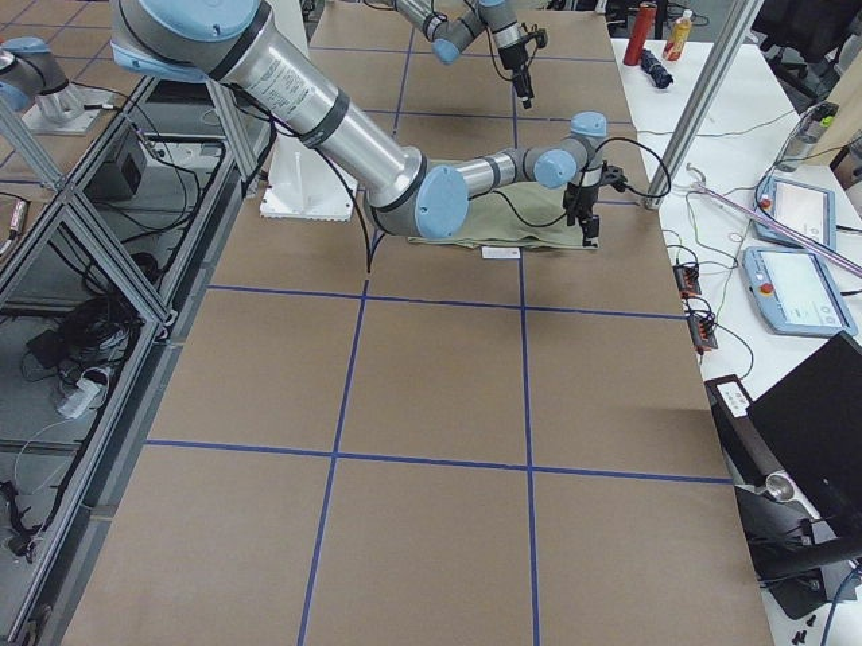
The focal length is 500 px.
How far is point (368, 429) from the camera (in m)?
1.05
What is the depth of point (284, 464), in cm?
100.8
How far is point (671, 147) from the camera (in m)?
1.28
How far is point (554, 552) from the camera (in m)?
0.92
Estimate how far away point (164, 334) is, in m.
2.12
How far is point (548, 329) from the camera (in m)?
1.20
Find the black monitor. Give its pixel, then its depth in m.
(799, 442), 0.902 m
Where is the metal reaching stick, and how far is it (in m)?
(722, 202), 1.603 m
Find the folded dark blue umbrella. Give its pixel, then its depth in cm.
(649, 62), 203.6 cm
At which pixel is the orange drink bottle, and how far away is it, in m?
(679, 35), 2.040 m
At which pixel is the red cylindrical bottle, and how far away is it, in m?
(640, 32), 1.971 m
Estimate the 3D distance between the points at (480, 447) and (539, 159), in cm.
61.3
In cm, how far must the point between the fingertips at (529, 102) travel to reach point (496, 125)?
22.7
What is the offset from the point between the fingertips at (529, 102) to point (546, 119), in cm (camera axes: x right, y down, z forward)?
10.1, -4.3, 22.8
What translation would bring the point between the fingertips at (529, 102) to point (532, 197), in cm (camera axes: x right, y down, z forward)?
0.8, 27.7, -0.2
